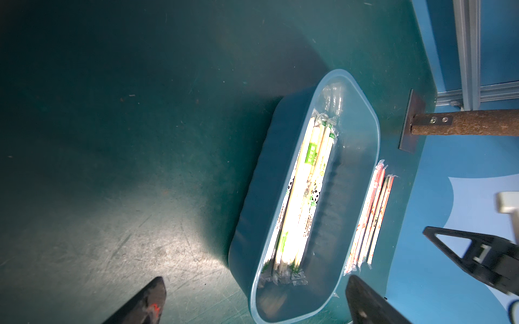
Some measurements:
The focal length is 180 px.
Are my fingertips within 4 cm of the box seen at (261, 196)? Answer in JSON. {"result": false}
